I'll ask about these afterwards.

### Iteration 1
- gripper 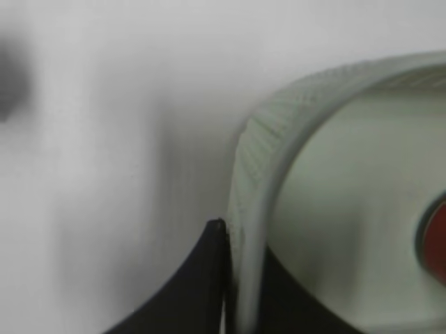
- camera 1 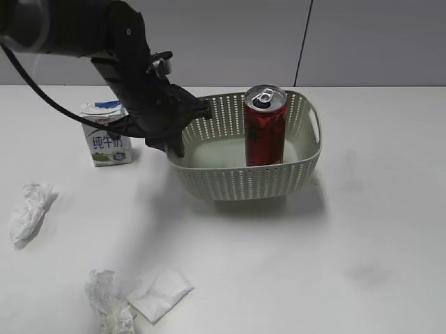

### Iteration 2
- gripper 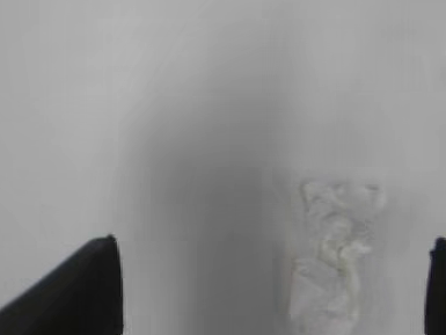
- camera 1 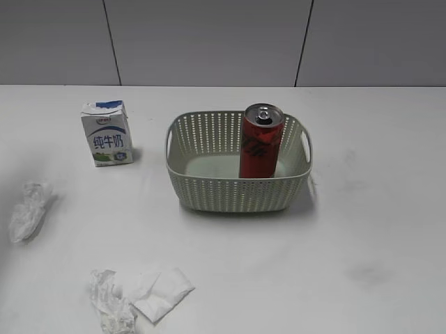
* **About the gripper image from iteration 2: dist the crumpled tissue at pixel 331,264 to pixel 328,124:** 0.076 metres
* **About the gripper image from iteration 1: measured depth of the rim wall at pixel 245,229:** 0.108 metres
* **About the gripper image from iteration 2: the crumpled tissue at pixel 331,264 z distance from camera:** 0.306 metres
